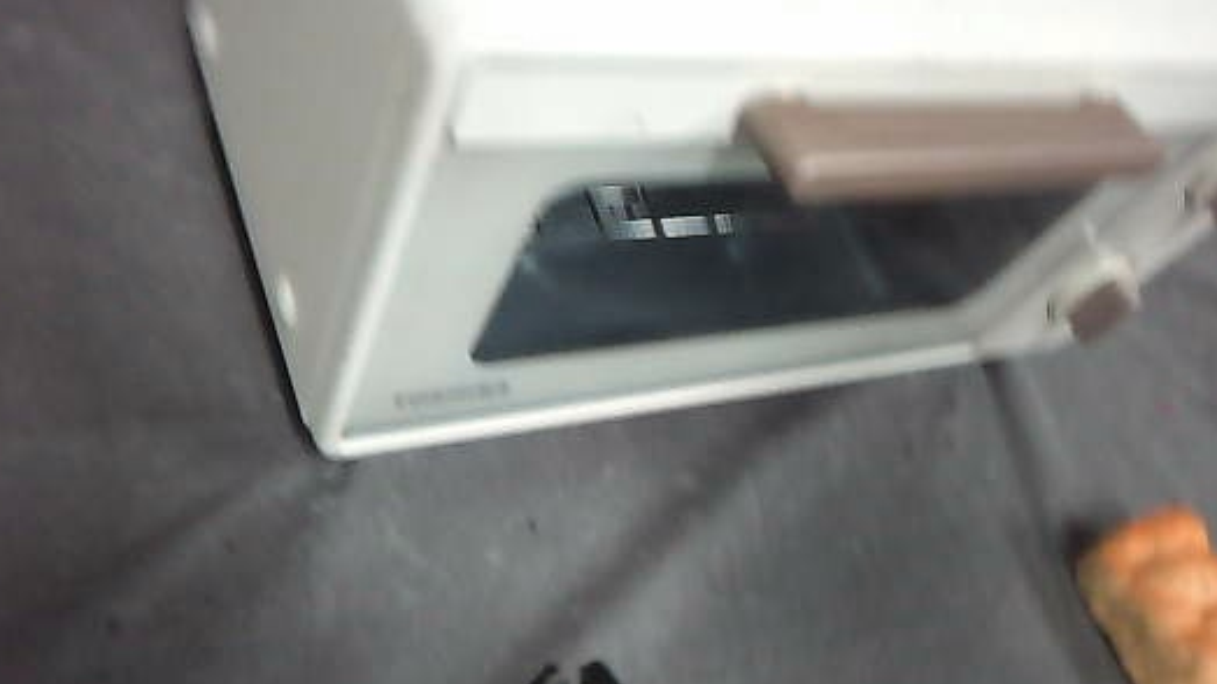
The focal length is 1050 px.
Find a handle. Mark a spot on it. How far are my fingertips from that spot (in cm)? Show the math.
Where the fingertips would meet: at (575, 656), depth ≈ 13.3 cm
Handle: at (834, 152), depth ≈ 24.8 cm
Ahead = object depth − fingertip depth = 24.8 − 13.3 = 11.5 cm
Right of the fingertips ≈ 6.0 cm
Down from the fingertips ≈ -9.5 cm
Straight-line distance = √(ahead² + right² + down²) = √(11.5² + 6.0² + (-9.5)²) = 16.1 cm
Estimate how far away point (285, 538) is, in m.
0.362
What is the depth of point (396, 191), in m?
0.248
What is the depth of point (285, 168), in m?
0.328
